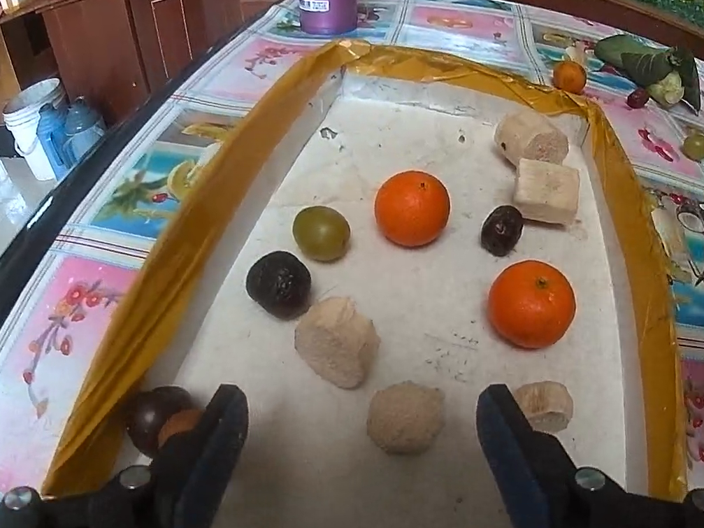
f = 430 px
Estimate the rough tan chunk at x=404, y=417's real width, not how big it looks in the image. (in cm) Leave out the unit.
2.6
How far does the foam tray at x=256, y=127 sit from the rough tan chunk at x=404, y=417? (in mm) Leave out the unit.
144
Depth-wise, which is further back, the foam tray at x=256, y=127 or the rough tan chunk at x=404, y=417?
foam tray
